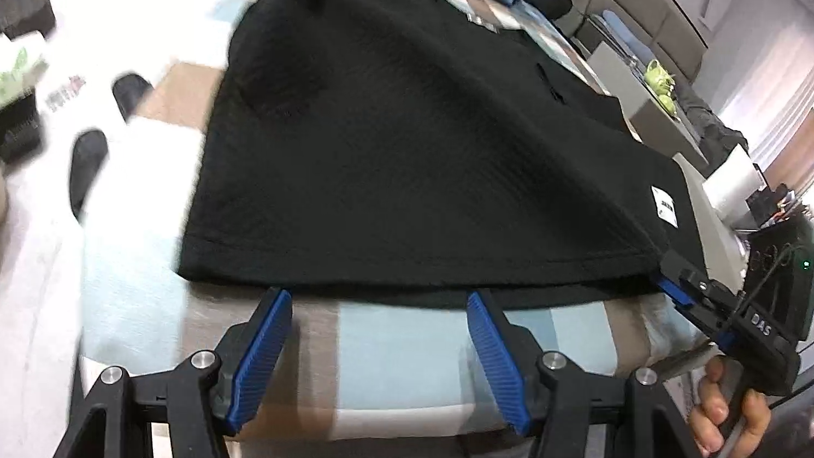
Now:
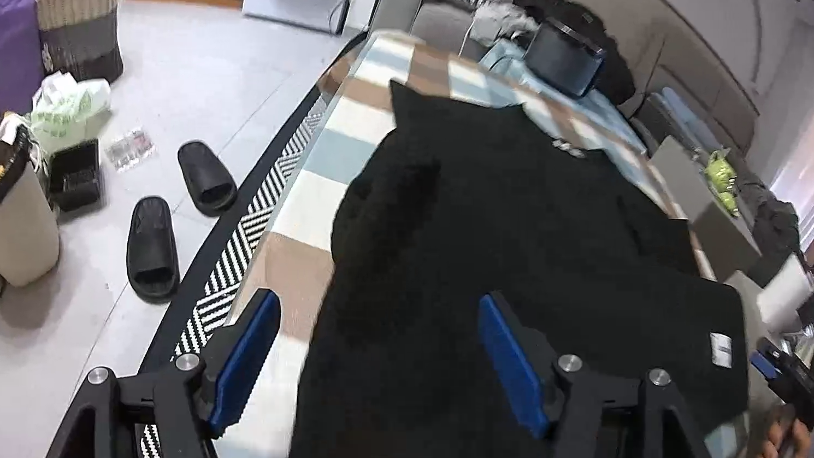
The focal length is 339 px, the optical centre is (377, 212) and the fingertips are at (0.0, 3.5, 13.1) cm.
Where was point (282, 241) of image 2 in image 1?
[184, 69]
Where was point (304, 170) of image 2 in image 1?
[207, 22]
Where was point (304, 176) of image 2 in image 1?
[207, 25]
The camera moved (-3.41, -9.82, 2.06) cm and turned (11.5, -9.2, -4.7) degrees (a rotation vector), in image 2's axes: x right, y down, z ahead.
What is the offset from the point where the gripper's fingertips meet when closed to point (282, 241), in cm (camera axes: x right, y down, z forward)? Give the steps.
In image 1: (184, 69)
Lens distortion: too large to triangulate
Estimated depth ≈ 23.6 cm
Right of the camera ≈ -6.8 cm
Down from the camera ≈ 2.1 cm
From the fingertips = (right, down, depth) - fingertips = (-6.8, 2.1, 23.6) - (0.0, 3.5, 13.1) = (-6.8, -1.4, 10.5) cm
Is that point where the fingertips would close? no
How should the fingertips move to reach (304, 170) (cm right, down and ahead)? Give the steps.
In image 1: (207, 22)
Lens distortion: too large to triangulate
Estimated depth ≈ 29.7 cm
Right of the camera ≈ -6.6 cm
Down from the camera ≈ -3.8 cm
From the fingertips = (right, down, depth) - fingertips = (-6.6, -3.8, 29.7) - (0.0, 3.5, 13.1) = (-6.6, -7.3, 16.6) cm
Is that point where the fingertips would close? no
